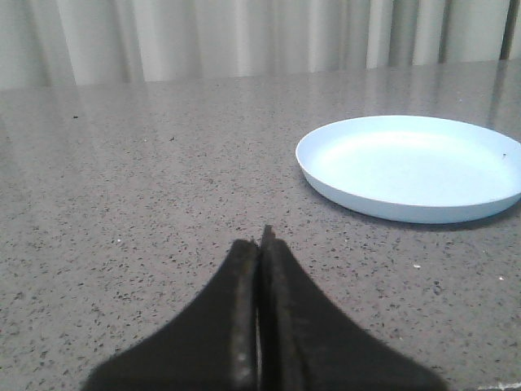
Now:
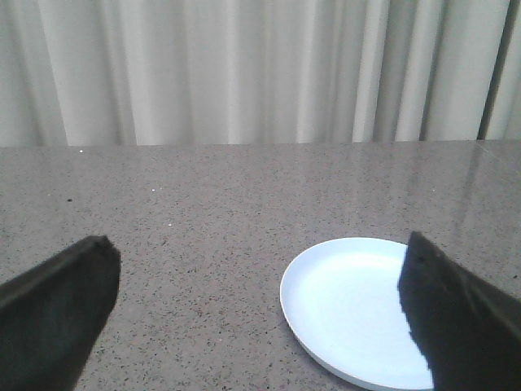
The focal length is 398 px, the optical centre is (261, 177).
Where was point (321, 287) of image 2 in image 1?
[341, 159]
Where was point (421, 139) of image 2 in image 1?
[440, 62]
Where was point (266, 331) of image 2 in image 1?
[282, 190]
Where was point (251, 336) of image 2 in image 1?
[266, 194]
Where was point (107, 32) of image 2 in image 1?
out of view
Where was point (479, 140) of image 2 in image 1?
[502, 60]
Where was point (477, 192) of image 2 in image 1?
[506, 91]
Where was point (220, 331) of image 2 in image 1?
[232, 192]
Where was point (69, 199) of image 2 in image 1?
[75, 117]
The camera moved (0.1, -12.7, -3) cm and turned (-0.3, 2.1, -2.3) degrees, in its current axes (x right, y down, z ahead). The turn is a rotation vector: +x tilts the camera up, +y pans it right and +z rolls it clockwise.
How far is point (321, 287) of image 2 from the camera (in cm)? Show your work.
In image 1: (341, 159)
Lens distortion: small
Without the rotation = (341, 159) rotated by (0.3, -2.1, 2.3) degrees = (327, 160)
Parallax in y = 160 - 287 = -127 px
Pixels from centre = 160 - 177 = -17 px
Depth = (focal length * move down - pixels from centre * move ahead) / parallax = (398 * (-12.7) - (-17) * (-3)) / (-127) = (-5054.6 - 51) / (-127) = -5105.6 / (-127) = 40.2 cm
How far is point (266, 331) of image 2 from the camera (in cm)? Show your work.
In image 1: (282, 190)
Lens distortion: small
Without the rotation = (282, 190) rotated by (0.3, -2.1, 2.3) degrees = (267, 188)
Parallax in y = 188 - 331 = -143 px
Pixels from centre = 188 - 177 = 11 px
Depth = (focal length * move down - pixels from centre * move ahead) / parallax = (398 * (-12.7) - 11 * (-3)) / (-143) = (-5054.6 - (-33)) / (-143) = -5021.6 / (-143) = 35.1 cm
